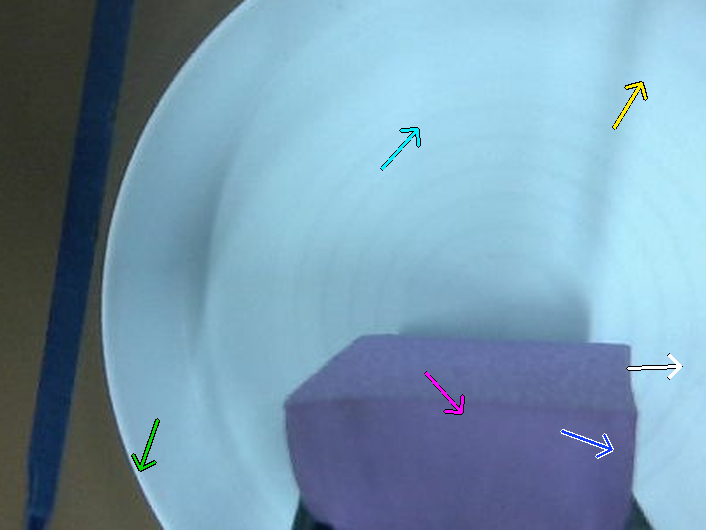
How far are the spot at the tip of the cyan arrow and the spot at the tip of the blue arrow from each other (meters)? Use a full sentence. As the crow flies, the spot at the tip of the cyan arrow to the spot at the tip of the blue arrow is 0.094 m.
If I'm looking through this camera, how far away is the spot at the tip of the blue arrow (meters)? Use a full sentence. The spot at the tip of the blue arrow appears at a camera distance of 0.126 m.
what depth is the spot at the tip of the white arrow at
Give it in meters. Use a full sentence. Relative to the camera, the spot at the tip of the white arrow sits at a depth of 0.188 m.
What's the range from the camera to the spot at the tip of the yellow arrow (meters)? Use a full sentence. The camera is separated from the spot at the tip of the yellow arrow by 0.181 m.
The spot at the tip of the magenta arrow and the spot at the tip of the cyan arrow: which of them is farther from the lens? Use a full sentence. From the camera's viewpoint, the farther of the spot at the tip of the magenta arrow and the spot at the tip of the cyan arrow is the spot at the tip of the cyan arrow.
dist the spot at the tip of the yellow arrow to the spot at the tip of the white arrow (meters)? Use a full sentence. The distance from the spot at the tip of the yellow arrow to the spot at the tip of the white arrow is 0.067 m.
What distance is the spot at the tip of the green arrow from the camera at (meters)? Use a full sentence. The spot at the tip of the green arrow sits 0.205 m from the camera.
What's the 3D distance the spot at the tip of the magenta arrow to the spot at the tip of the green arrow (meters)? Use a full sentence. The Euclidean distance from the spot at the tip of the magenta arrow to the spot at the tip of the green arrow measures 0.104 m.
